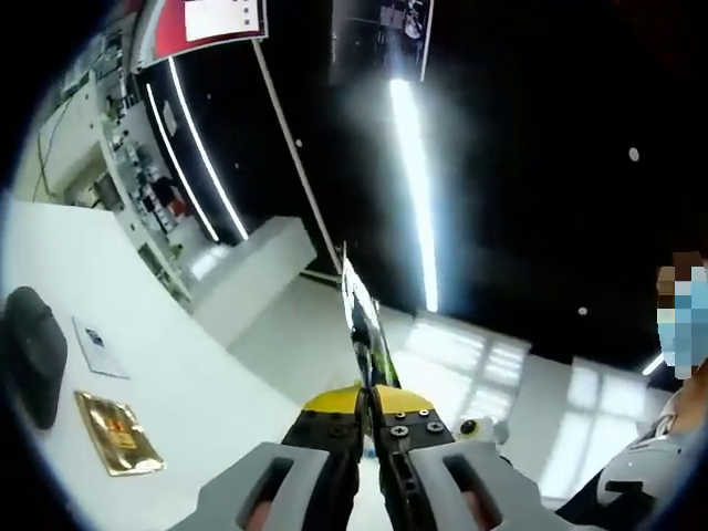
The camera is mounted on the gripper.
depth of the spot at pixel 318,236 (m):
3.26
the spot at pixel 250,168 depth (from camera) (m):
3.03
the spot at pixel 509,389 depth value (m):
2.06
